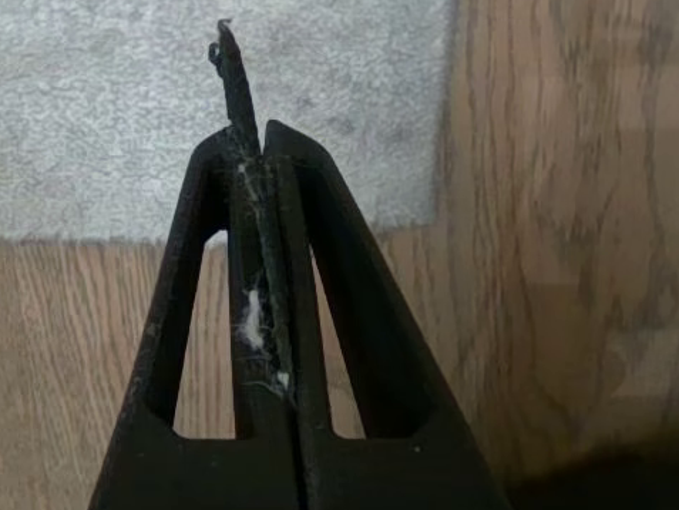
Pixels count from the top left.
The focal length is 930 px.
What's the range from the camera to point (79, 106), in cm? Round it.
I'd estimate 44 centimeters.

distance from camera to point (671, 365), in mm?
About 586 millimeters from the camera.

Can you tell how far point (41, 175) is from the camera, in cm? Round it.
It's about 46 centimeters away.

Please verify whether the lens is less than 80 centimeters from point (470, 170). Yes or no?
Yes.

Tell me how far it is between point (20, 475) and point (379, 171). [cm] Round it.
My estimate is 29 centimeters.

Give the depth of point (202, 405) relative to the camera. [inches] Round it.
That's 22 inches.

